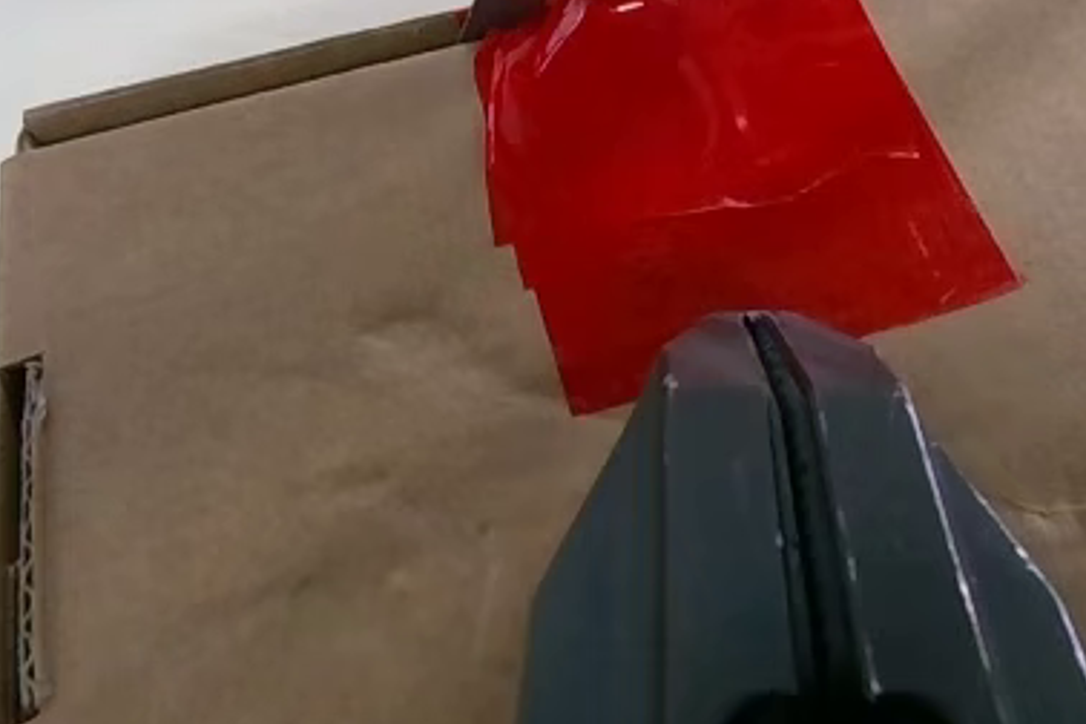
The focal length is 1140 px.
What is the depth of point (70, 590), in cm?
9.7
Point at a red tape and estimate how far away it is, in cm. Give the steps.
Position in the image: (713, 139)
Endpoints: (491, 214), (909, 97)
Size in pixels = √((909 − 491)² + (214 − 97)²) = 434 px
Actual size ≈ 4.7 cm
Depth = focal length × actual size / size in pixels = 1140 × 4.7 / 434 = 12.3 cm
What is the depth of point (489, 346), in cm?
10.8
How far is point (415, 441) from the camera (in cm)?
10.2
